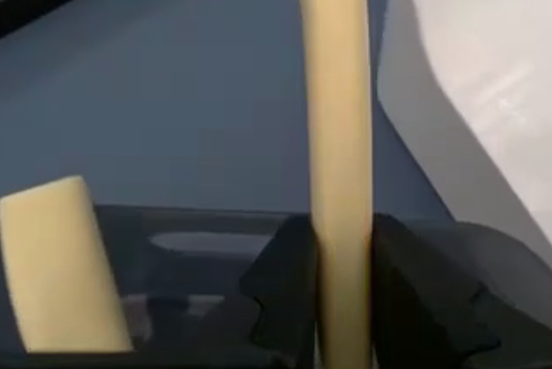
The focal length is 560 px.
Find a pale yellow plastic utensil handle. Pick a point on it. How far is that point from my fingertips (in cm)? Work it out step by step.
Where the fingertips would meet: pixel (337, 239), depth ~ 11.0 cm
Pale yellow plastic utensil handle: pixel (63, 291), depth ~ 10.9 cm
Ahead = object depth - fingertip depth = 10.9 - 11.0 = -0.1 cm
Right of the fingertips ~ -5.3 cm
Down from the fingertips ~ 1.0 cm
Straight-line distance = sqrt(ahead**2 + right**2 + down**2) = sqrt((-0.1)**2 + (-5.3)**2 + 1.0**2) = 5.4 cm
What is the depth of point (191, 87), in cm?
22.9
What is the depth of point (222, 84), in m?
0.230
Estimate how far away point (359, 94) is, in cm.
9.6
